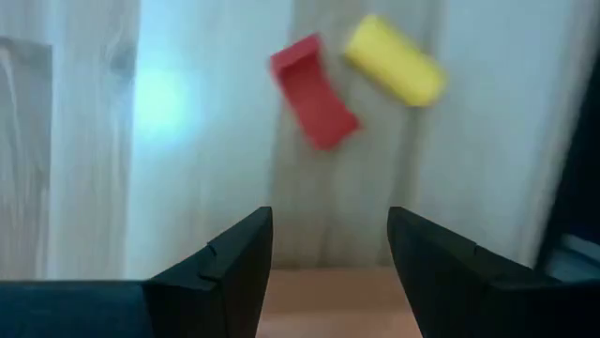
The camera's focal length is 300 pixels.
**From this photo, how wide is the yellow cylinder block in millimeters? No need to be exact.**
29 mm

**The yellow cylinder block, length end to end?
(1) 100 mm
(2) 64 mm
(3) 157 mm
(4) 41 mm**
2

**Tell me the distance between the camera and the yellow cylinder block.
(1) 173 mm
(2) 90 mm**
1

